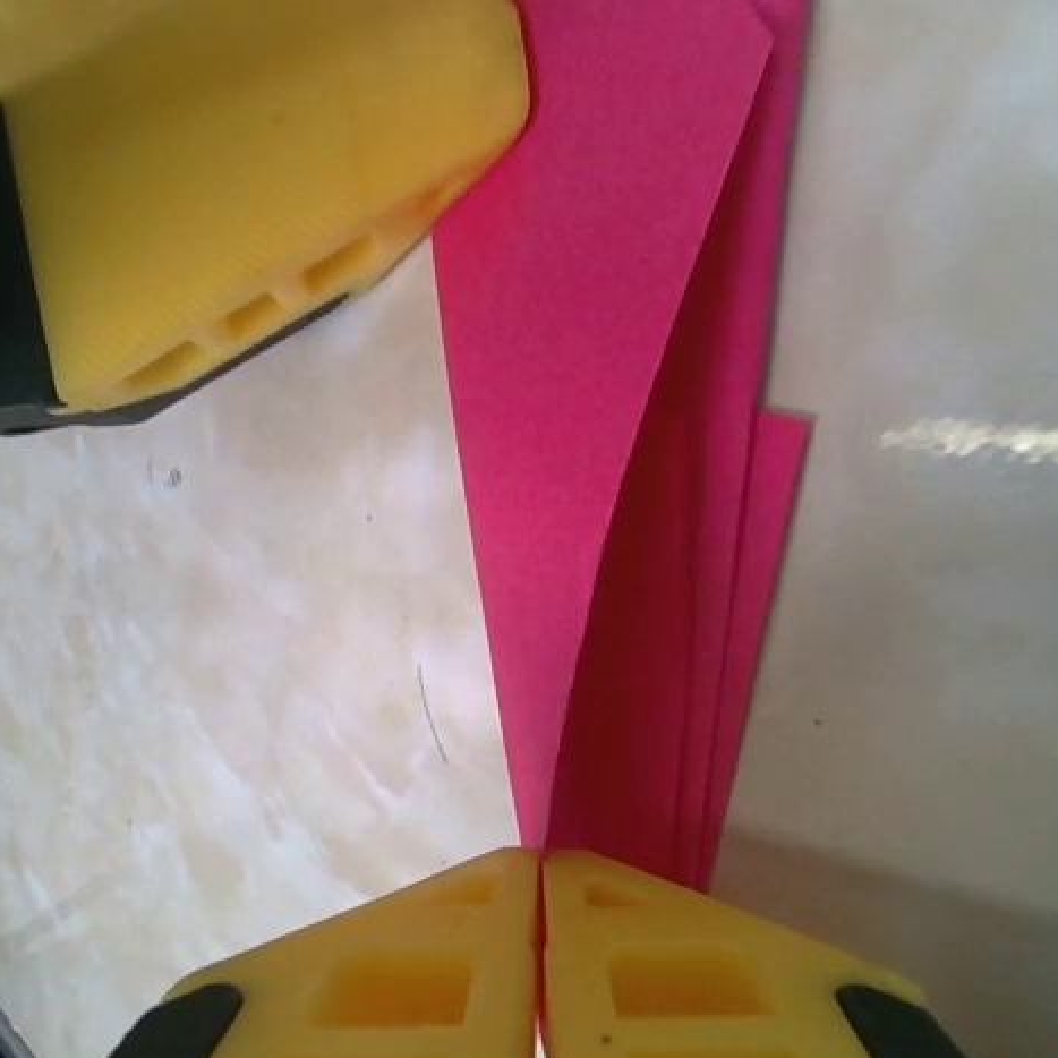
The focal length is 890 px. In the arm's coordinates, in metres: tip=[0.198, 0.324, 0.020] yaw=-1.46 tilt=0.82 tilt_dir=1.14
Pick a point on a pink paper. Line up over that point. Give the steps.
Pink paper: at (567, 254)
Where the gripper would land: (595, 865)
Error right in the image ≈ -0.001 m
Error up in the image ≈ 0.066 m
Image right, in the arm's axes = (cos(yaw), sin(yaw)) = (cos(-1.46), sin(-1.46)) = (0.111, -0.994)
Image up, in the arm's axes = (-sin(yaw), cos(yaw)) = (0.994, 0.111)
Move = error right · image right + error up · image up = -0.001 · (0.111, -0.994) + 0.066 · (0.994, 0.111) = (0.065, 0.008) m
Goal = tip + move = (0.198, 0.324) + (0.065, 0.008) = (0.263, 0.332) m
Length of the move = √(0.065² + 0.008²) = 0.065 m
Already lined up (within 0.02 m)? 0.065 ≥ 0.02, so no
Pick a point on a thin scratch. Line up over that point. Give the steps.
Thin scratch: at (427, 719)
Where the gripper would land: (595, 865)
Error right in the image ≈ -0.029 m
Error up in the image ≈ 0.011 m
Image right, in the arm's axes = (cos(yaw), sin(yaw)) = (cos(-1.46), sin(-1.46)) = (0.111, -0.994)
Image up, in the arm's axes = (-sin(yaw), cos(yaw)) = (0.994, 0.111)
Move = error right · image right + error up · image up = -0.029 · (0.111, -0.994) + 0.011 · (0.994, 0.111) = (0.008, 0.030) m
Goal = tip + move = (0.198, 0.324) + (0.008, 0.030) = (0.206, 0.354) m
Length of the move = √(0.008² + 0.030²) = 0.031 m
Already lined up (within 0.02 m)? 0.031 ≥ 0.02, so no
